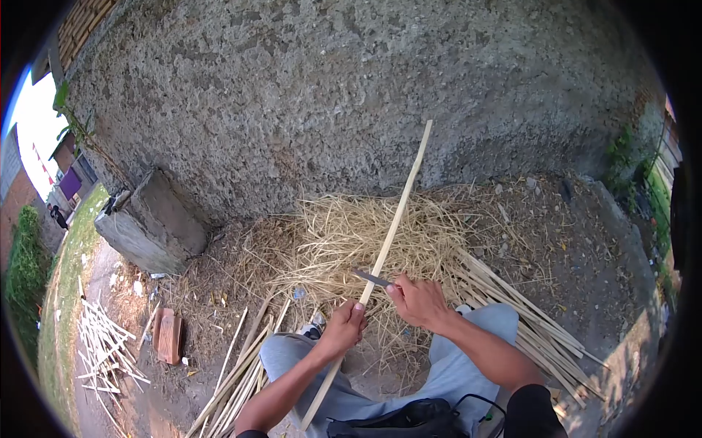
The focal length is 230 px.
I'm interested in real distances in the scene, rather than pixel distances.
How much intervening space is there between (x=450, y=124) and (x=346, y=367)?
1.10m

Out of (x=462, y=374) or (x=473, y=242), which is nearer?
(x=462, y=374)

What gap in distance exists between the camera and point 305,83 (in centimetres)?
69.1

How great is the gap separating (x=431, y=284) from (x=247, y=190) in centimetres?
95.6

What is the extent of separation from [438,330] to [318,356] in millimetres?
220

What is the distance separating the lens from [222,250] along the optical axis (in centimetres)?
109.8

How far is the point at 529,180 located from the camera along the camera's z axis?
100.7cm

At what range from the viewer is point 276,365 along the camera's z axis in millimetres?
377

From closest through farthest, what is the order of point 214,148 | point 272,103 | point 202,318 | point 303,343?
point 303,343 → point 272,103 → point 214,148 → point 202,318

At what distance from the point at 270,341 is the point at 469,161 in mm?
1151

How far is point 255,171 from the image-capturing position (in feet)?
3.20

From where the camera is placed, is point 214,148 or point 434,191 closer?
point 214,148

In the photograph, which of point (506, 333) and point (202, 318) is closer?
point (506, 333)

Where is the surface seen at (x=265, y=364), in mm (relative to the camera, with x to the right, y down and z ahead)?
(-166, 310, 387)

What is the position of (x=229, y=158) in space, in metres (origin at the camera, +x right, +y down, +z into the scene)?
(-0.506, -0.268, 0.884)

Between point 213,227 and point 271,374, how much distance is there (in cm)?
109.0

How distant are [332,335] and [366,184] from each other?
2.687ft

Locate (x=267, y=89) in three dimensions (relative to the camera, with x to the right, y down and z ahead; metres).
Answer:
(-0.277, -0.473, 0.690)

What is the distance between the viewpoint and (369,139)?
905 mm

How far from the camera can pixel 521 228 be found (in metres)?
0.92

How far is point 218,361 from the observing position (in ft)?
2.63

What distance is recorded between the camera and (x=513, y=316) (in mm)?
346

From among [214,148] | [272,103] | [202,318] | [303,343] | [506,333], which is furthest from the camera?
[202,318]
